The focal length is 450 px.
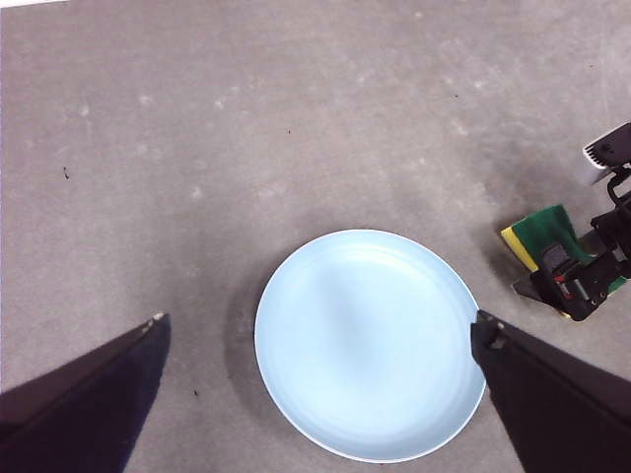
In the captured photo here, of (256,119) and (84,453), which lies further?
(256,119)

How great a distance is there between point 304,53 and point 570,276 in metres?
0.425

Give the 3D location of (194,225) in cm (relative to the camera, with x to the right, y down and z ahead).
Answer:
(-12.9, -1.2, 45.1)

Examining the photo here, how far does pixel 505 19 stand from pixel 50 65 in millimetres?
637

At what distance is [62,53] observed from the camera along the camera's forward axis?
549 mm

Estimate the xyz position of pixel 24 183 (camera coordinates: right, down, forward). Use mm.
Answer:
(-301, -54, 453)

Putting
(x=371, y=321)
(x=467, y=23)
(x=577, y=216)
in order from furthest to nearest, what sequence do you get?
(x=467, y=23) → (x=577, y=216) → (x=371, y=321)

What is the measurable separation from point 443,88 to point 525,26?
0.704 ft

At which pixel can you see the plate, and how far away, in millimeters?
[371, 345], 404 millimeters

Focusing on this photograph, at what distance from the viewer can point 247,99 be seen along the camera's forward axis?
0.546 metres

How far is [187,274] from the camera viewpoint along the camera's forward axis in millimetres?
424

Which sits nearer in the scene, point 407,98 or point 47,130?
point 47,130

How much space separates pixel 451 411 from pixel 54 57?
590mm

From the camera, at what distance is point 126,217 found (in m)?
0.447

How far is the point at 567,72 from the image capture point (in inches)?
25.24

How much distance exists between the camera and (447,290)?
429mm

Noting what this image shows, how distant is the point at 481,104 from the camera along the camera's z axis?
0.589m

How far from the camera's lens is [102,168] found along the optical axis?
18.62 inches
